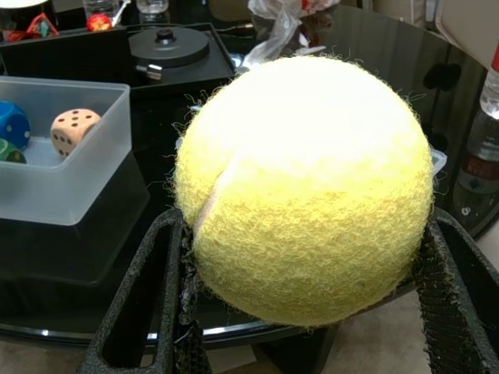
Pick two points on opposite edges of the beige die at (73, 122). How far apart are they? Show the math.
Real size: about 5.4 cm
Edges: (54, 146), (85, 109)
Size in pixels = sqrt((85 - 54)^2 + (146 - 109)^2) = 48 px
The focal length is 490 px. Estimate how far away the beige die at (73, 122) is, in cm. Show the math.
Distance from the camera = focal length * real size / size in pixels = 490 * 5.4 / 48 = 55.1 cm
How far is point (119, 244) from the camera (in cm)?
47.2
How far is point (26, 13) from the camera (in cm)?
70.2
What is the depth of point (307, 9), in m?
0.937
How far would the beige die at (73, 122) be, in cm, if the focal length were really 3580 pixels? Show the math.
Distance from the camera = focal length * real size / size in pixels = 3580 * 5.4 / 48 = 402.8 cm
